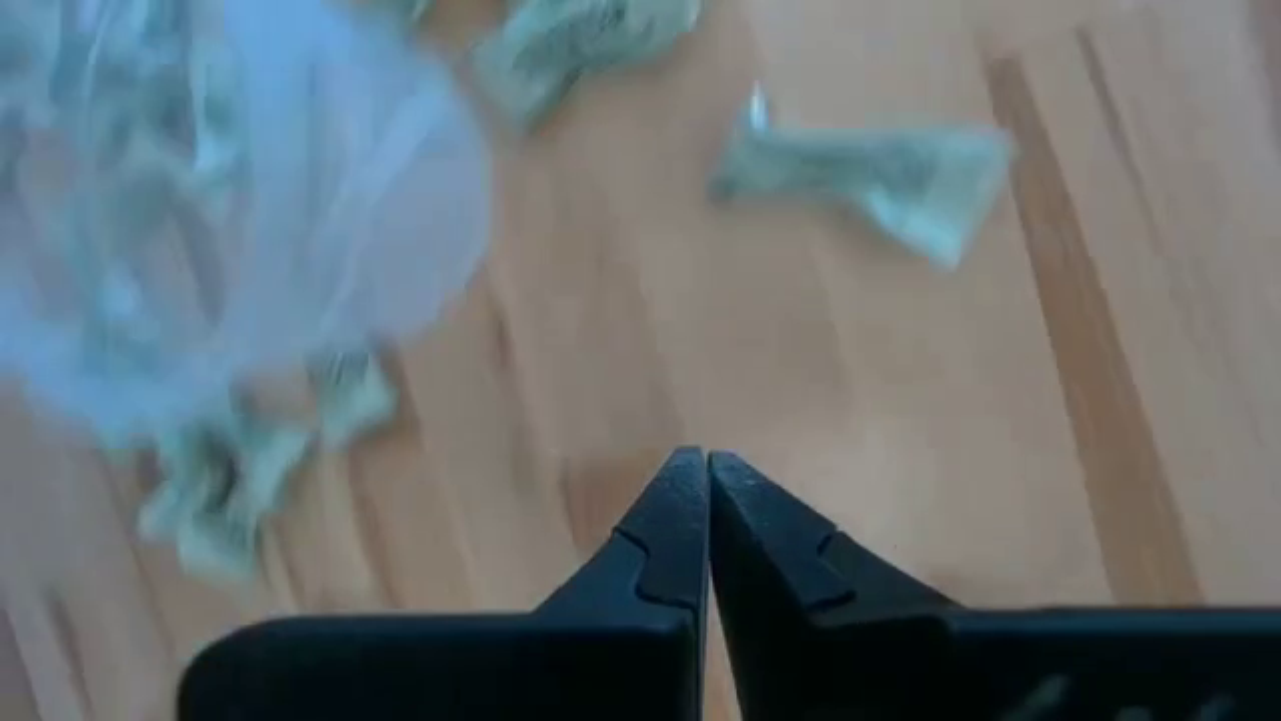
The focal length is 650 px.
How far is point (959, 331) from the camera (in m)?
0.150
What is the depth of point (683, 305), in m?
0.174
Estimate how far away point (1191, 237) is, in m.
0.131
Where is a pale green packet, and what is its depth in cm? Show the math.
Location: (917, 179)
Edge pixels: (736, 125), (990, 204)
Size in the image = sqrt((990 - 736)^2 + (204 - 125)^2) = 266 px
Actual size: about 6.1 cm
Depth = focal length * actual size / size in the image = 650 * 6.1 / 266 = 14.9 cm
